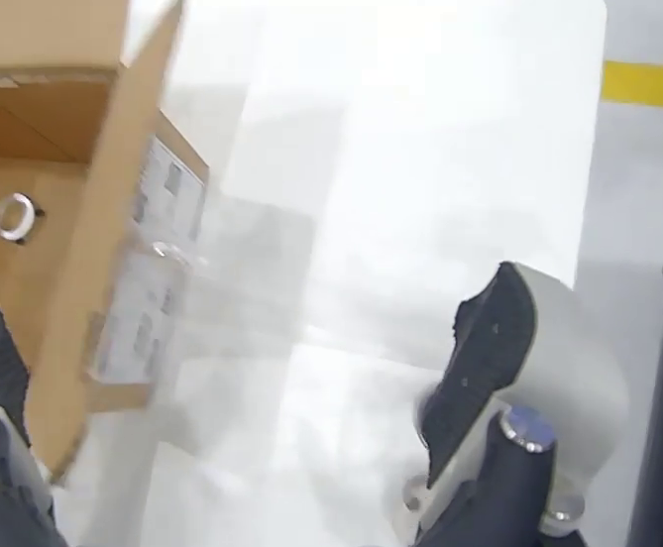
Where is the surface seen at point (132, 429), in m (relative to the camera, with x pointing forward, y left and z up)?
(0.408, 0.183, -0.144)

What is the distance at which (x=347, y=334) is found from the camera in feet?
1.313

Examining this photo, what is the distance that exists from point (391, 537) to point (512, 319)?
12.86 inches

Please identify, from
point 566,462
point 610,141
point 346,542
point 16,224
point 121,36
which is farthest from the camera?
point 610,141

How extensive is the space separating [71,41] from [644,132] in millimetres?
1111

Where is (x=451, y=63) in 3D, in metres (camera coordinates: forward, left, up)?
(0.435, -0.104, 0.186)

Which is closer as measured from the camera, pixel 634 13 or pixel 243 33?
pixel 243 33

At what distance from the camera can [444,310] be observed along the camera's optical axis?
0.393m

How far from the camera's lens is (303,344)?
0.404 m

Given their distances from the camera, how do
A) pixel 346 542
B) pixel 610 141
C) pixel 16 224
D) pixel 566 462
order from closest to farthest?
pixel 566 462 < pixel 346 542 < pixel 16 224 < pixel 610 141

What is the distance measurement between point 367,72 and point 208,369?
0.309 metres

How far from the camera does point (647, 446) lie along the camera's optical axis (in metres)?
0.883

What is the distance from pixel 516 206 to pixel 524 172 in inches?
1.15

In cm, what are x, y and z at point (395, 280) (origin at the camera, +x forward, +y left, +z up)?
(40.3, -5.0, -0.6)

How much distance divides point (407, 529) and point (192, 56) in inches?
19.18

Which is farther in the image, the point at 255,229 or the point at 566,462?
the point at 255,229

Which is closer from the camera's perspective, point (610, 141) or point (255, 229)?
point (255, 229)

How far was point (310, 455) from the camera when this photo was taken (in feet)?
1.259

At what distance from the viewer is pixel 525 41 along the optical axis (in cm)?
42.8

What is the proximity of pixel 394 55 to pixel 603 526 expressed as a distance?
2.888 ft

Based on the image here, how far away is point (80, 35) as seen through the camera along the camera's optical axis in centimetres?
29.6

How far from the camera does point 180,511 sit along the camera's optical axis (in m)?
0.387

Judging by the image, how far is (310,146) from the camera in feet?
1.445
